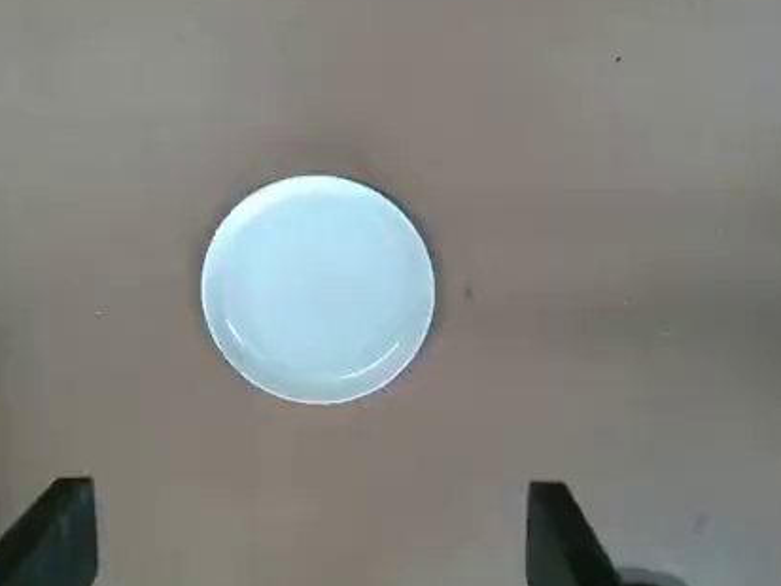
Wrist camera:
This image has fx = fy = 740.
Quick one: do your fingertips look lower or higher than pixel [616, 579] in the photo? higher
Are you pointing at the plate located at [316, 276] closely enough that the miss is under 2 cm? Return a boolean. false
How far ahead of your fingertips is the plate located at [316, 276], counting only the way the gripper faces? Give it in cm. 43.2 cm
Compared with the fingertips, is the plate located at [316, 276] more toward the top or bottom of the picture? top
